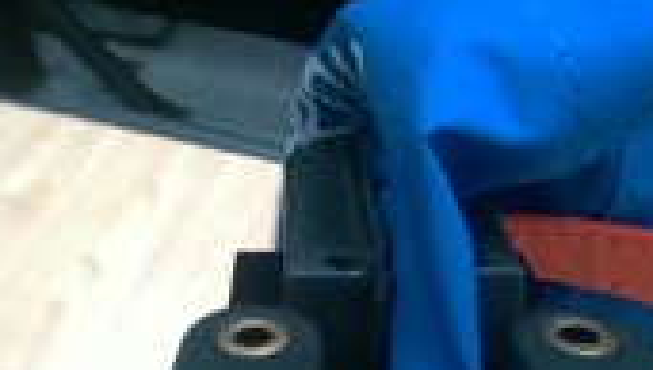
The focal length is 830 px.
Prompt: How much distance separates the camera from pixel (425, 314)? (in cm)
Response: ~7.8cm.

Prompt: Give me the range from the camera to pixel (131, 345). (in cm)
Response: ~39.8cm.

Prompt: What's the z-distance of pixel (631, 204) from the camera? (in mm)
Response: ~116mm.

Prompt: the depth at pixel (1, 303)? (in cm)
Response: ~41.9cm.

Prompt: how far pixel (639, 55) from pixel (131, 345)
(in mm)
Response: ~345mm.

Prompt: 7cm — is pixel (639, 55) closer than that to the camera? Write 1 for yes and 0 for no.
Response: 0

